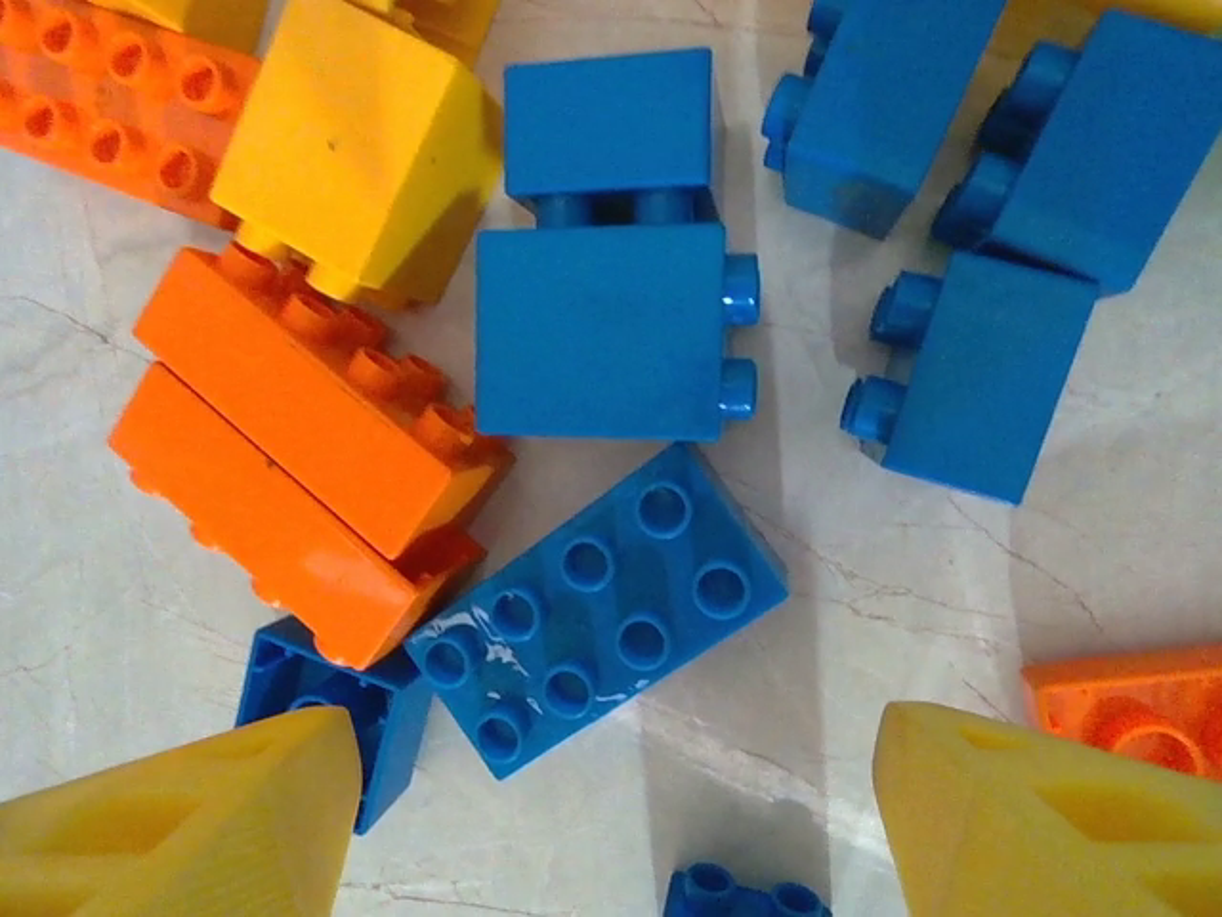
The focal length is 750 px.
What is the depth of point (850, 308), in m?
0.135
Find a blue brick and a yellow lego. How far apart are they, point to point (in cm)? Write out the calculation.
Blue brick: pixel (659, 568), depth ~ 12.6 cm
Yellow lego: pixel (363, 161), depth ~ 11.9 cm
Difference across the image ~ 8.1 cm
Depth difference = 12.6 - 11.9 = 0.7 cm
Distance = sqrt(difference across the image**2 + depth difference**2) = sqrt(8.1**2 + 0.7**2) = 8.1 cm
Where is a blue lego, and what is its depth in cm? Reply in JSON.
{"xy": [854, 128], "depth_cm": 10.3}
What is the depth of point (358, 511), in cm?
12.5
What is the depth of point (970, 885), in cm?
7.1
